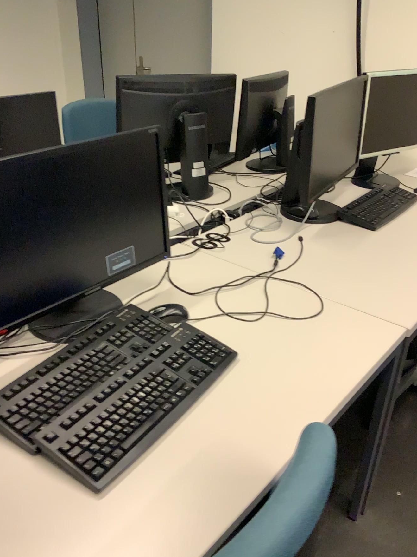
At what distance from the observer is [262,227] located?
1912 mm

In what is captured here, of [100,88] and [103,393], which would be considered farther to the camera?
[100,88]

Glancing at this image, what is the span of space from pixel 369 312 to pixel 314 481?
816 millimetres

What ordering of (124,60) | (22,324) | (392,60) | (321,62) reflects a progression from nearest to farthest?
(22,324) < (392,60) < (321,62) < (124,60)

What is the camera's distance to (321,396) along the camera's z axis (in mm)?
1084

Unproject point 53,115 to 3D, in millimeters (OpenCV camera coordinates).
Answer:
(-461, -484, 1504)

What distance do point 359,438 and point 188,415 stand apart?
1158 millimetres

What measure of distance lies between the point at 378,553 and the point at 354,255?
91cm

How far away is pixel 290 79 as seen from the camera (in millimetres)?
2988

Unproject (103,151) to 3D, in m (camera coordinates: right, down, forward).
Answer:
(-0.25, -0.30, 1.19)

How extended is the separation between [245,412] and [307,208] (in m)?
1.04

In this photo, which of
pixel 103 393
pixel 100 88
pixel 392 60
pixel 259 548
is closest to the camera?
pixel 259 548

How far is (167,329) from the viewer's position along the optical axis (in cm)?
122

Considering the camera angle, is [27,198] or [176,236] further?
[176,236]

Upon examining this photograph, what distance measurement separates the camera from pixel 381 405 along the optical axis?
4.77 ft

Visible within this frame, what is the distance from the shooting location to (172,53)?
3.73m

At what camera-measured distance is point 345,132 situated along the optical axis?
6.66 feet

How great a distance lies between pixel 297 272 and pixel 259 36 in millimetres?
2040

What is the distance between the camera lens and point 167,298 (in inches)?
55.7

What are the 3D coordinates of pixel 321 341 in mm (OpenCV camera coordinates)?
(277, 154, 1250)

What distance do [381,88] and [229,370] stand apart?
5.13 ft

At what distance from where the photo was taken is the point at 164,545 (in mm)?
770

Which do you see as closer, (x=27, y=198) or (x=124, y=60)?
(x=27, y=198)
